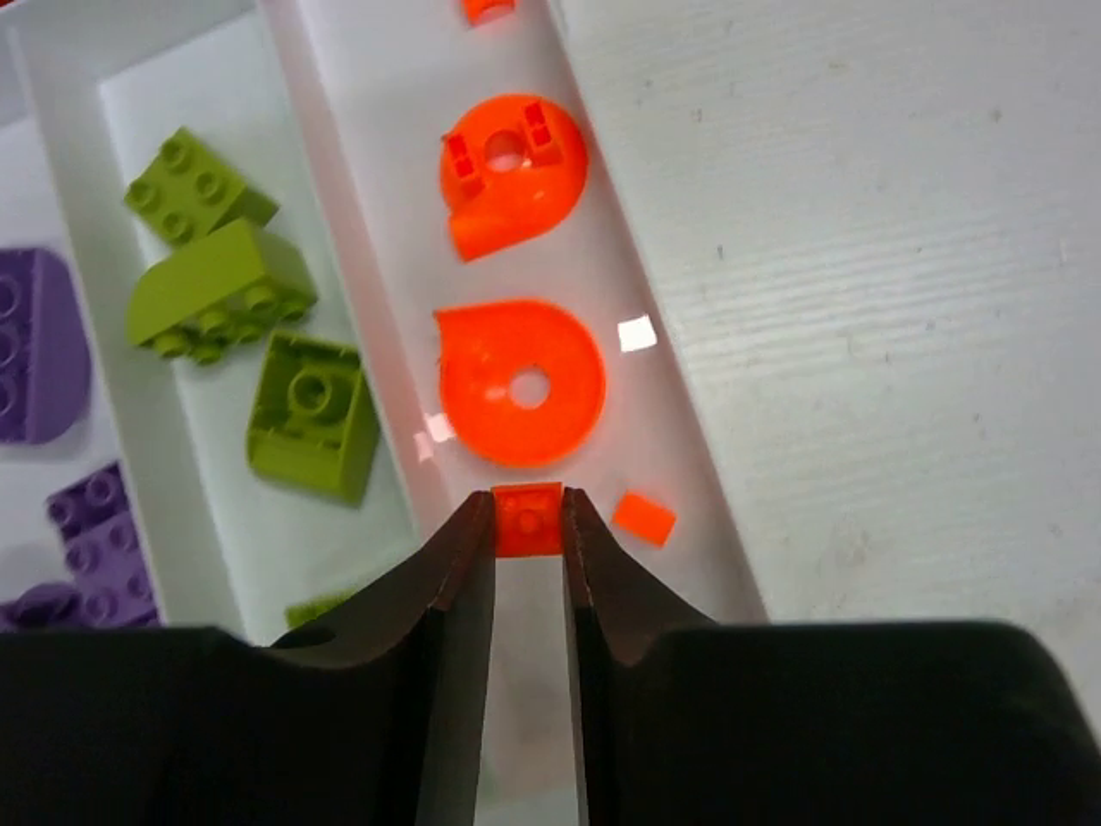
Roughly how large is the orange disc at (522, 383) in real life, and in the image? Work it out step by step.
Physical size ≈ 4.7 cm
Opposite edges: (517, 300), (528, 466)
Apparent size = √((528 - 517)² + (466 - 300)²) = 166 px
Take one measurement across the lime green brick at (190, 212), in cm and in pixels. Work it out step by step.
Physical size ≈ 3.0 cm
Opposite edges: (166, 242), (230, 165)
Apparent size = √((230 - 166)² + (242 - 165)²) = 100 px
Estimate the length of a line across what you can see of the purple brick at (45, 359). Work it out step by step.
Physical size ≈ 6.1 cm
Opposite edges: (45, 250), (45, 441)
Apparent size = 441 - 250 = 191 px
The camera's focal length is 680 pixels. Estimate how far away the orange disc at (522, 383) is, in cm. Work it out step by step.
Distance = focal length × physical size / apparent size = 680 × 4.7 / 166 = 19.3 cm
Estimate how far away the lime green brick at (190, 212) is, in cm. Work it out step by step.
Distance = focal length × physical size / apparent size = 680 × 3.0 / 100 = 20.4 cm
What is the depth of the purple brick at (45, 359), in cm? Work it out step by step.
Distance = focal length × physical size / apparent size = 680 × 6.1 / 191 = 21.7 cm
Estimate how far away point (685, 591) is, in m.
0.199
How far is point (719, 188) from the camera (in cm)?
20.7
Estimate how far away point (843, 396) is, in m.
0.197
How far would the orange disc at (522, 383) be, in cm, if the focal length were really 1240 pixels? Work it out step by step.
Distance = focal length × physical size / apparent size = 1240 × 4.7 / 166 = 35.1 cm
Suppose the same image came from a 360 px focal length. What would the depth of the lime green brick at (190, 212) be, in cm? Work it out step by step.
Distance = focal length × physical size / apparent size = 360 × 3.0 / 100 = 10.8 cm
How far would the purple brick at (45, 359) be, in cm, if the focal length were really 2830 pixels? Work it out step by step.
Distance = focal length × physical size / apparent size = 2830 × 6.1 / 191 = 90.4 cm
